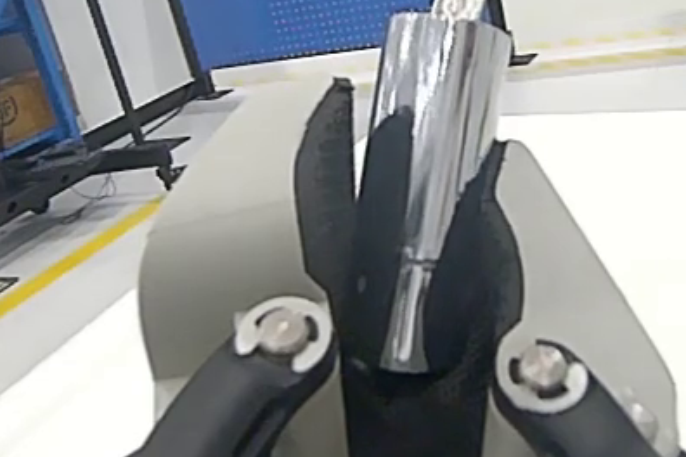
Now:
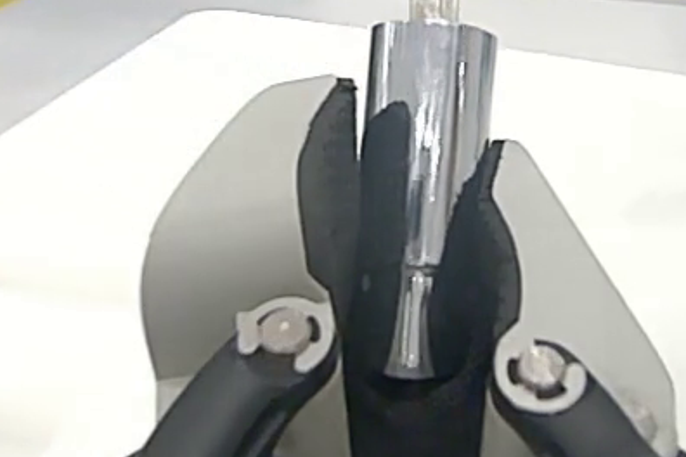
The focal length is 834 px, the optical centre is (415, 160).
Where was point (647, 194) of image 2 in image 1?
out of view
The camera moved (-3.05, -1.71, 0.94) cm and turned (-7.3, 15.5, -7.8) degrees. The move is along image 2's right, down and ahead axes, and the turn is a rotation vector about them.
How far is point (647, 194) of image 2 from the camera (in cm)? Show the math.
Match in image 1: out of view, so can't triangulate
Depth by eye ≈ 47.5 cm
